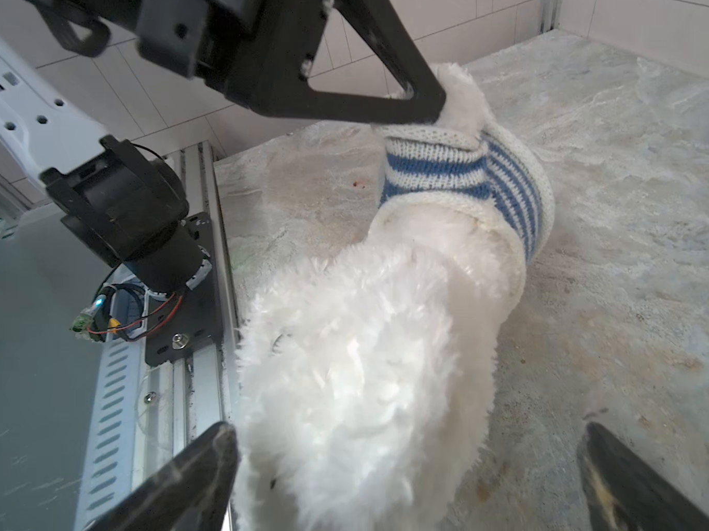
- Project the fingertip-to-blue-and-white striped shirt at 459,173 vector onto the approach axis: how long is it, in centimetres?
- 9.7 centimetres
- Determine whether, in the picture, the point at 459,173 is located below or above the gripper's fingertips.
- above
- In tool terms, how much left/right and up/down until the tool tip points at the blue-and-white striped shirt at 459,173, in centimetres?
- 3.0 centimetres right / 4.2 centimetres up
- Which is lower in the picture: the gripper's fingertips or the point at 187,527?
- the point at 187,527
